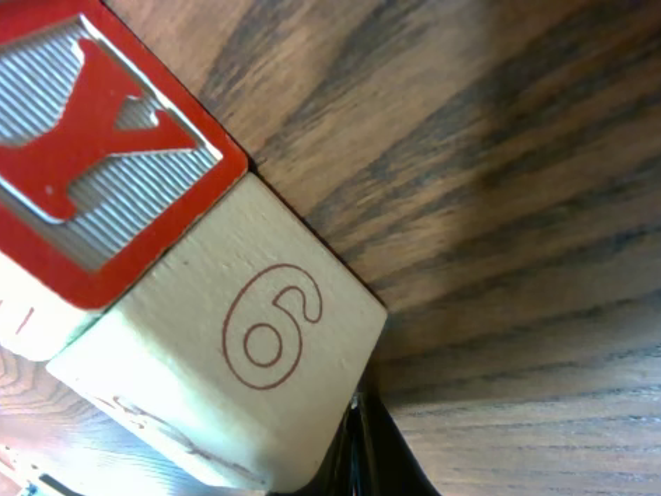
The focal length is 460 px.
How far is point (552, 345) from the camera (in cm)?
6.8
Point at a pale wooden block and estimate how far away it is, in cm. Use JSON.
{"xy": [221, 357], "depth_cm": 5.4}
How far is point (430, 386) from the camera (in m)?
0.088
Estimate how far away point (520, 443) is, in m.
0.089
